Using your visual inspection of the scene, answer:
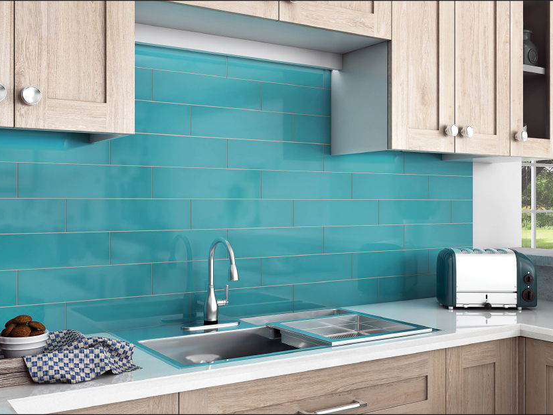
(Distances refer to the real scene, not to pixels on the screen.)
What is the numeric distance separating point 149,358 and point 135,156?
0.72m

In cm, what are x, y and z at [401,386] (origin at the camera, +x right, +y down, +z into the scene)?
(40, 57, 175)

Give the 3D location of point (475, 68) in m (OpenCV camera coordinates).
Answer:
(0.79, -0.56, 2.21)

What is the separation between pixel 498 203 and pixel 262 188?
1.36 meters

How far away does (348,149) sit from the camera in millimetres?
2221

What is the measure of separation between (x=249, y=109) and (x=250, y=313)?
787mm

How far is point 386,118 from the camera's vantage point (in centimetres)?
202

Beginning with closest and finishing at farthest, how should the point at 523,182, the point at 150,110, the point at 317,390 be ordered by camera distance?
the point at 317,390 → the point at 150,110 → the point at 523,182

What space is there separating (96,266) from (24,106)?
0.64m

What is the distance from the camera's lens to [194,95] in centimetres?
202

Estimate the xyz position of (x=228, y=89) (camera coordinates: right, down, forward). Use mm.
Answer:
(-182, -445, 2091)

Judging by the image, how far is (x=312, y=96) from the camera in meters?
2.27

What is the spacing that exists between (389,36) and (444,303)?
110cm

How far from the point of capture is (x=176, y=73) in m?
1.98

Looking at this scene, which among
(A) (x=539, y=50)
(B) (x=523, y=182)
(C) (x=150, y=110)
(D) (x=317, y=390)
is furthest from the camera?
(B) (x=523, y=182)

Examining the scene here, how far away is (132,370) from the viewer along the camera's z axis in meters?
1.42

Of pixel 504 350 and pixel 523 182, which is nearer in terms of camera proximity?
pixel 504 350

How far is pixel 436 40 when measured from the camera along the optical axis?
2.10 m

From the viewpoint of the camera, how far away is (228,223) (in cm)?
210

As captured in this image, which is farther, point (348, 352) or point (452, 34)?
point (452, 34)

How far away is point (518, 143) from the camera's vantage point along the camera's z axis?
233 centimetres

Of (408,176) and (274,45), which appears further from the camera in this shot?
(408,176)

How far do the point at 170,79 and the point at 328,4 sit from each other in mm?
605
